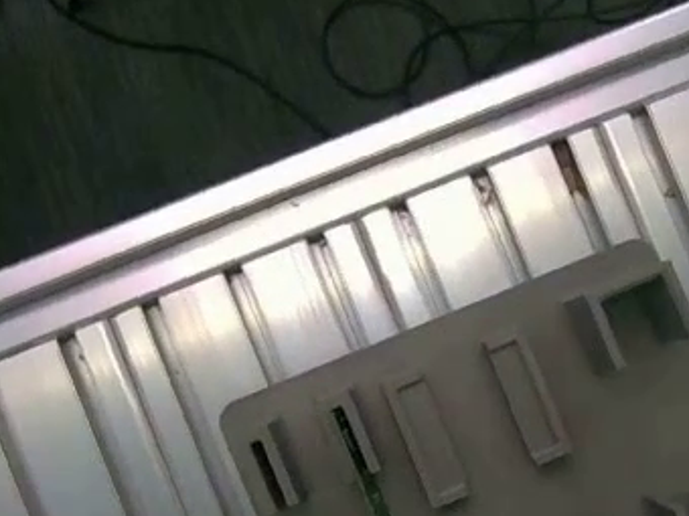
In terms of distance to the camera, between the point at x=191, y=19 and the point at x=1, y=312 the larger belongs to the point at x=191, y=19.
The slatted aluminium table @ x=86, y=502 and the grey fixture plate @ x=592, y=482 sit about 22.5 cm from each other.
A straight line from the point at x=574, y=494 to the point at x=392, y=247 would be 13.7 cm long.
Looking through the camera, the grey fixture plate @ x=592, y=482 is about 33.8 cm away.
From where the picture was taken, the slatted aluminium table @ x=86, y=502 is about 36.1 cm away.
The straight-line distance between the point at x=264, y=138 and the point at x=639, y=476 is 96.7 cm.
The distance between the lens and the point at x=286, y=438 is 34.9 cm.
